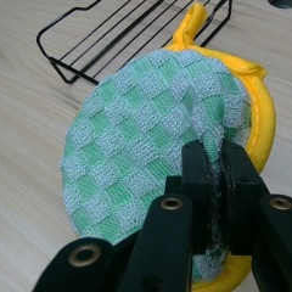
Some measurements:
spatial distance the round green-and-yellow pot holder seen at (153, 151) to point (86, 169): 4.3 centimetres
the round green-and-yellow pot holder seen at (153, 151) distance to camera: 12.1 centimetres
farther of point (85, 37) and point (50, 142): point (85, 37)
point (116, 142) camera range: 13.7 centimetres
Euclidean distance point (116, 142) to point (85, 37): 28.3 centimetres
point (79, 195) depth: 14.4 centimetres
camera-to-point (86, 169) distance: 14.5 centimetres
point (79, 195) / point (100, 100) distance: 5.3 centimetres
